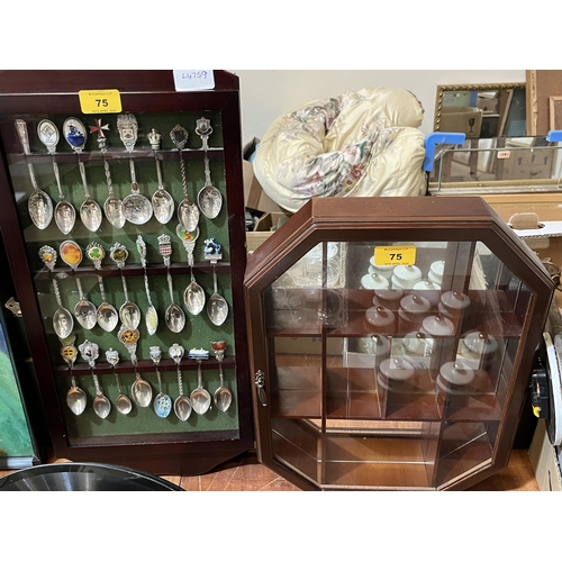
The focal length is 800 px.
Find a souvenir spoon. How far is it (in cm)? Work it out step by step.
Pixel: (62, 205)
Edges: (45, 119), (68, 233)
Span in the image = √((68 − 45)² + (233 − 119)²) = 116 px
True span ≈ 12.8 cm
Depth = focal length × true span / span in the image = 800 × 12.8 / 116 = 88.3 cm
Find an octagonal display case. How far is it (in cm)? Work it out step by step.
Pixel: (391, 343)
Edges: (283, 476), (495, 215)
Span in the image = √((495 − 283)² + (476 − 215)²) = 336 px
True span ≈ 36.7 cm
Depth = focal length × true span / span in the image = 800 × 36.7 / 336 = 87.4 cm
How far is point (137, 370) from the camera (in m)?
0.952
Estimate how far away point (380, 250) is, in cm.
81.8
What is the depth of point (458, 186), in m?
1.248
